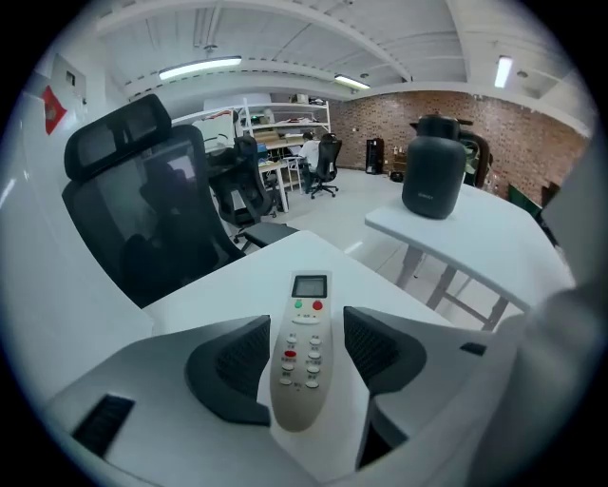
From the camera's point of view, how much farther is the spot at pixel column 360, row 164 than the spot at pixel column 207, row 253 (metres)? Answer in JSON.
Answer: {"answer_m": 4.153}
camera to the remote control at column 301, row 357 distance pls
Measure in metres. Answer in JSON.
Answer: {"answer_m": 0.077}
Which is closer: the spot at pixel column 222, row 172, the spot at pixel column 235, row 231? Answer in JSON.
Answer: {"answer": "spot at pixel column 222, row 172"}
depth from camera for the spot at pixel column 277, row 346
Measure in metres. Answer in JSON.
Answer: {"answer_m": 0.093}
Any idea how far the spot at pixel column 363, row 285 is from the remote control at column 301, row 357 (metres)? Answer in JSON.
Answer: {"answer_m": 0.096}
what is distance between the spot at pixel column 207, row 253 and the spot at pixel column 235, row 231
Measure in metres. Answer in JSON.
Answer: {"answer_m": 1.476}
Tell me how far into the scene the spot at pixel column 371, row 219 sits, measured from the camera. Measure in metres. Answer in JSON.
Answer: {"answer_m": 0.283}
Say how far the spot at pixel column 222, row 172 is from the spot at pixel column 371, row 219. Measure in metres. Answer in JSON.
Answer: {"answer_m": 1.161}
